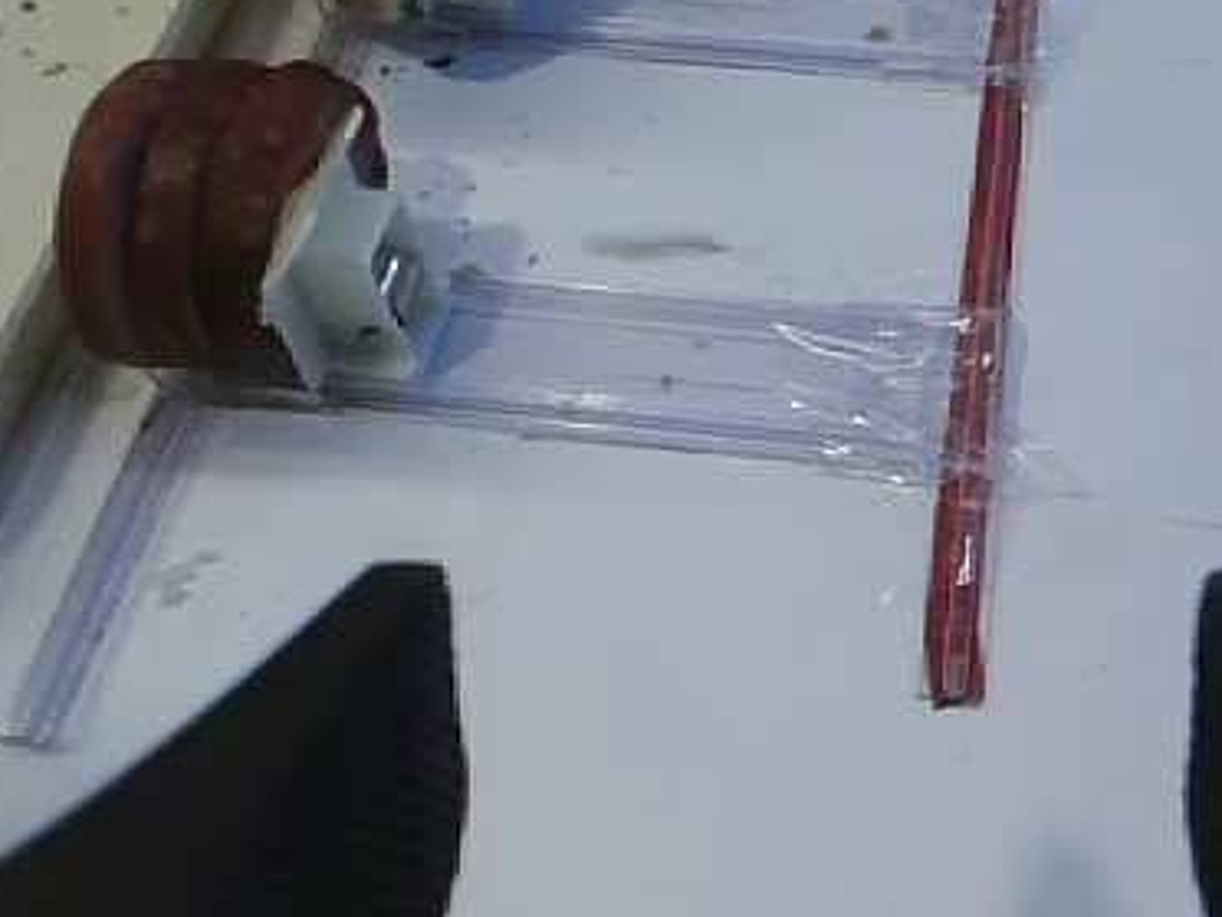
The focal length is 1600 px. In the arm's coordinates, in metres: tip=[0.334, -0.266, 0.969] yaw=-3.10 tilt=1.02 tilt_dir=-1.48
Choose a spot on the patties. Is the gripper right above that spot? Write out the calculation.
Patties: pixel (179, 211)
Where the gripper would land: below the picture
Error right in the picture ≈ -0.128 m
Error up in the picture ≈ 0.139 m
Picture right, in the arm's axes = (cos(yaw), sin(yaw)) = (cos(-3.10), sin(-3.10)) = (-0.999, -0.042)
Picture up, in the arm's axes = (-sin(yaw), cos(yaw)) = (0.042, -0.999)
Move = error right × picture right + error up × picture up = -0.128 × (-0.999, -0.042) + 0.139 × (0.042, -0.999) = (0.134, -0.133) m
Goal = tip + move = (0.334, -0.266) + (0.134, -0.133) = (0.468, -0.399) m
Length of the move = √(0.134² + (-0.133)²) = 0.189 m
Lined up (within 0.02 m)? 0.189 ≥ 0.02, so no
